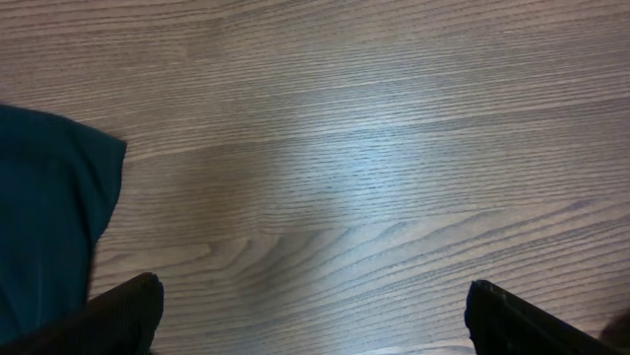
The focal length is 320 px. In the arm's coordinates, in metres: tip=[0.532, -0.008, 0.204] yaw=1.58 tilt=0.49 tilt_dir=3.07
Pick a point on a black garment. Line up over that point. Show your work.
Black garment: pixel (60, 157)
Going straight down, the gripper lands at: (304, 220)
Offset right in the picture: about -0.219 m
Offset up in the picture: about 0.054 m
Picture right, in the arm's axes = (cos(yaw), sin(yaw)) = (cos(1.58), sin(1.58)) = (-0.009, 1.000)
Picture up, in the arm's axes = (-sin(yaw), cos(yaw)) = (-1.000, -0.009)
Move = offset right * picture right + offset up * picture up = -0.219 * (-0.009, 1.000) + 0.054 * (-1.000, -0.009) = (-0.052, -0.219) m
New position = tip + move = (0.532, -0.008) + (-0.052, -0.219) = (0.480, -0.227) m
Length of the move = sqrt((-0.052)^2 + (-0.219)^2) = 0.225 m
Lined up before moving (within 0.02 m)? 0.225 >= 0.02, so no
